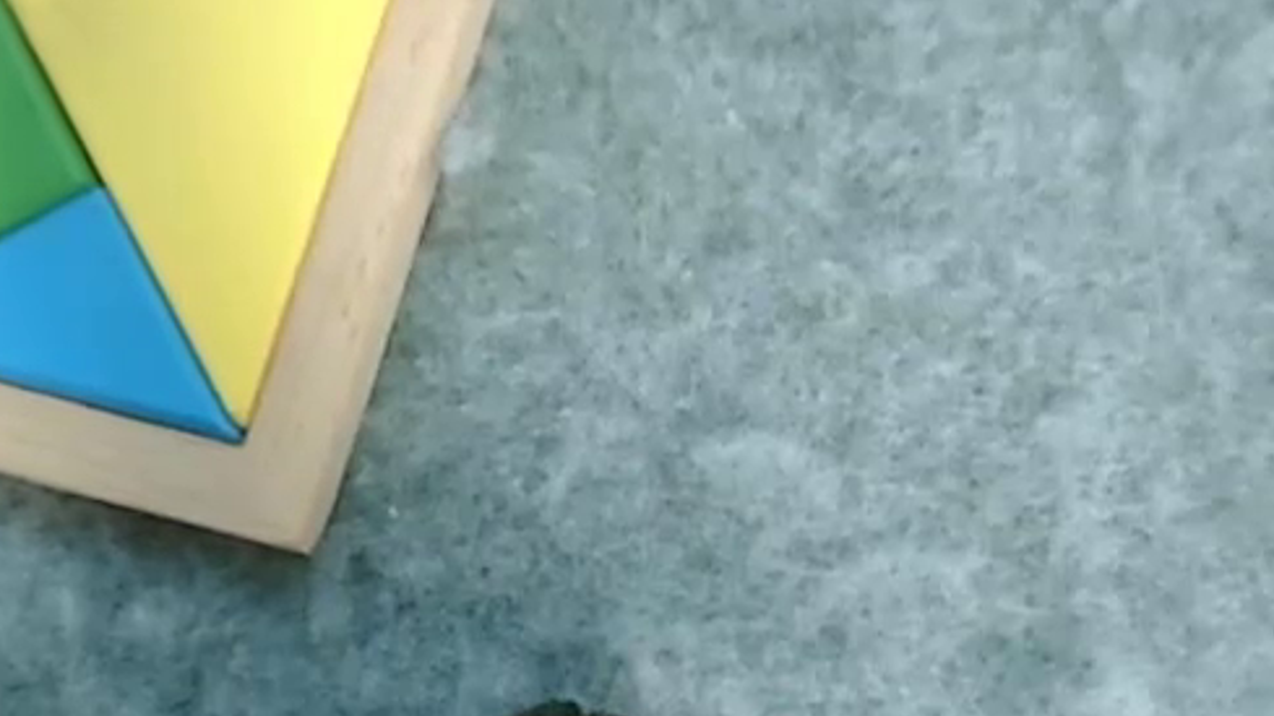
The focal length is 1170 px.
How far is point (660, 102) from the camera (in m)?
0.14
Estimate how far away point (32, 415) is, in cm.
12.8
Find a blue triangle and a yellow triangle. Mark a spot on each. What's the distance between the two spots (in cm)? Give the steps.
Blue triangle: at (42, 321), depth ≈ 12.7 cm
Yellow triangle: at (214, 74), depth ≈ 13.2 cm
Gap across the image ≈ 3.3 cm
Depth gap = 13.2 − 12.7 = 0.5 cm
Straight-line distance = √(gap across the image² + depth gap²) = √(3.3² + 0.5²) = 3.3 cm
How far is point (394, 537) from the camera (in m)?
0.13
